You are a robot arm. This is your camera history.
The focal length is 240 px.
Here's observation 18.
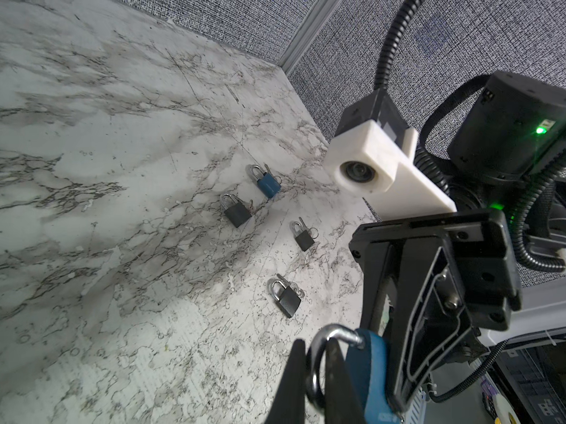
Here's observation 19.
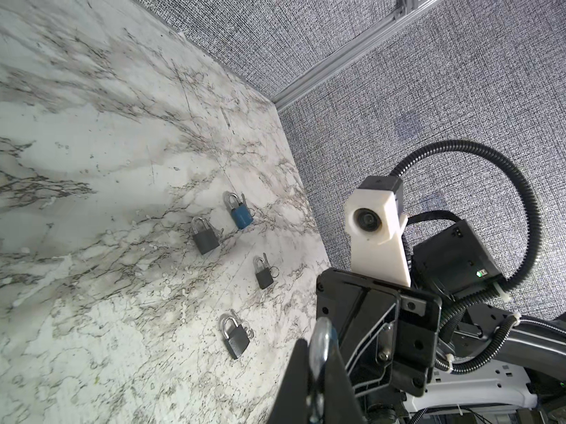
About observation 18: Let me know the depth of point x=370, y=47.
65.1 centimetres.
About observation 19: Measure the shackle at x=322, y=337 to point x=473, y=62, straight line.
82.4 centimetres.
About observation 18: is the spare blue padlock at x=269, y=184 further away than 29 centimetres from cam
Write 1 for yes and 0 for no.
1
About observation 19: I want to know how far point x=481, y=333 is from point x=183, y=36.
68.8 centimetres.
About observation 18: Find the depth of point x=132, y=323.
23.2 centimetres.
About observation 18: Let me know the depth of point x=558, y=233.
17.0 centimetres.
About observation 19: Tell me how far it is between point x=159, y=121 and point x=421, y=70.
68.8 centimetres.
